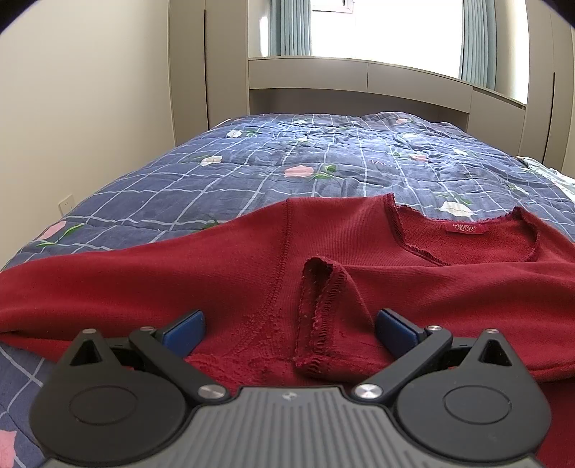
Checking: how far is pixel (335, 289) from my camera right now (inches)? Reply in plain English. About 6 inches from the camera.
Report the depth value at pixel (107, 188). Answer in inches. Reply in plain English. About 14 inches from the camera.
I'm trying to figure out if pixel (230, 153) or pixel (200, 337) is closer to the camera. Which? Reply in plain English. Pixel (200, 337) is the nearer one.
